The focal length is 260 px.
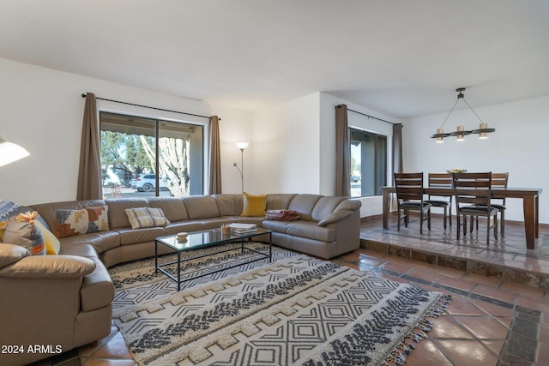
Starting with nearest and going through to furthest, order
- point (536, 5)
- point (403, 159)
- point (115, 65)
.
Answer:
point (536, 5) → point (115, 65) → point (403, 159)

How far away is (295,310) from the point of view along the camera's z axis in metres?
2.17

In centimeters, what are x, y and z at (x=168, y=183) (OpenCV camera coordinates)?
(-197, 0, 491)

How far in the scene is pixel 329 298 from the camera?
2373 millimetres

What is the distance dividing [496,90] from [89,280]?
6.21 m

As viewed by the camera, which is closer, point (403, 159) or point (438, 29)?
point (438, 29)

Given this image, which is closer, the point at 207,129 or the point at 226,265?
the point at 226,265

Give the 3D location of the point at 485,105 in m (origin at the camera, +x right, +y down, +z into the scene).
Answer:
(4.42, -1.64, 5.55)

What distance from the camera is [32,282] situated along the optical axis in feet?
4.99

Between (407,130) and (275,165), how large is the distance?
3.78 metres

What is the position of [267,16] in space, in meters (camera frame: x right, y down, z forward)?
(-0.07, -1.54, 2.44)

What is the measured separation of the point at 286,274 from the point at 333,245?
0.88m

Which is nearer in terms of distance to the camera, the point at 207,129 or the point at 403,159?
the point at 207,129

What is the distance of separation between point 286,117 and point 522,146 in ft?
15.4

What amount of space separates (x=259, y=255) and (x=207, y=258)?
70 centimetres

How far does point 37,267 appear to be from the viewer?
1.50 metres

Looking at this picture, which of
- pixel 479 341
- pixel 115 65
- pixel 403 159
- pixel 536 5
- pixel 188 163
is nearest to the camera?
pixel 479 341

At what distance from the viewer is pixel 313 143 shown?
481 centimetres

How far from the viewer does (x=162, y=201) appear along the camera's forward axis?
13.9ft

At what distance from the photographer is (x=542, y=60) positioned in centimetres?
340

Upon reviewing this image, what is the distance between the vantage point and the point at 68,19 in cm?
246

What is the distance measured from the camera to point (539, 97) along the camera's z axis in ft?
16.5

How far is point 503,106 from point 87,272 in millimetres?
7278
